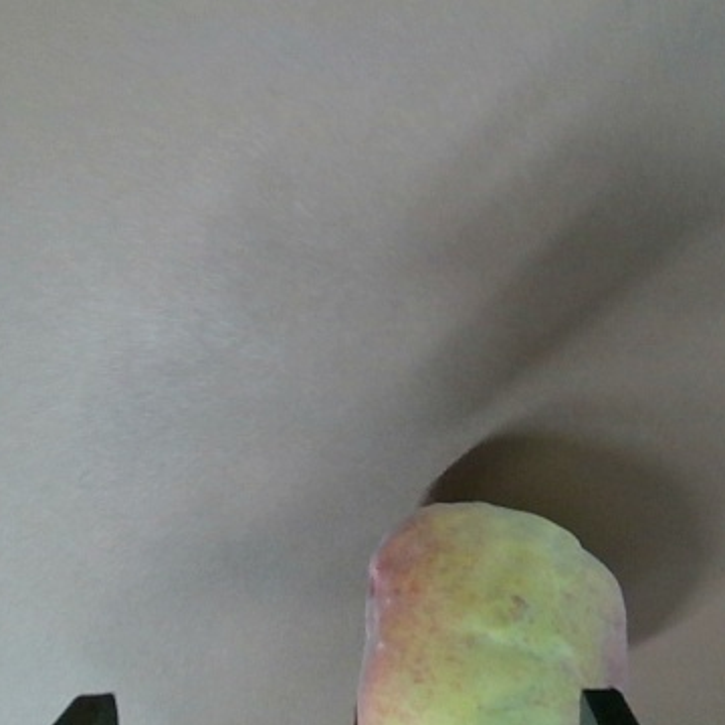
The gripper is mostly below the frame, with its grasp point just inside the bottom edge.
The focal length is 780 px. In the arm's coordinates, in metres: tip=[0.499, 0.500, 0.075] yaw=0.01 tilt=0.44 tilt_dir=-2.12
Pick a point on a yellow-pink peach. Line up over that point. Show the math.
Yellow-pink peach: at (489, 687)
Spot straight below the gripper: (373, 648)
Error right in the picture ≈ 0.028 m
Error up in the picture ≈ 0.000 m
Picture right, in the arm's axes = (cos(yaw), sin(yaw)) = (cos(0.01), sin(0.01)) = (1.000, 0.010)
Picture up, in the arm's axes = (-sin(yaw), cos(yaw)) = (-0.010, 1.000)
Move = error right × picture right + error up × picture up = 0.028 × (1.000, 0.010) + 0.000 × (-0.010, 1.000) = (0.028, 0.000) m
Goal = tip + move = (0.499, 0.500) + (0.028, 0.000) = (0.527, 0.500) m
Length of the move = √(0.028² + 0.000²) = 0.028 m
Lined up to begin with (within 0.02 m)? 0.028 ≥ 0.02, so no
